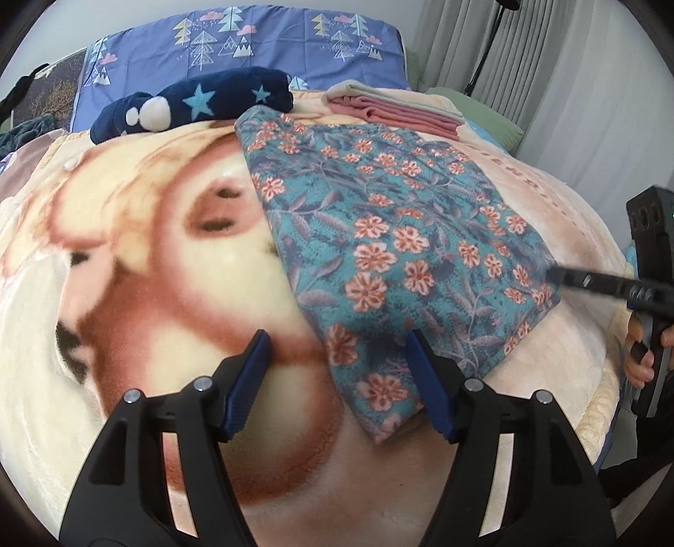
**Where along the depth axis is the teal floral garment at x=379, y=235, counting from the camera? Report lengths in mm. Leave out the unit.**
136

**Give me the depth of the navy star-patterned plush. Report lengths in mm. Leave out the unit.**
284

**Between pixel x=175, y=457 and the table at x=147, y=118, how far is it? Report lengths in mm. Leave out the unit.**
Table not found

**Find a plush blanket. Give the pixel, then the depth in mm.**
x=148, y=252, 135 millimetres

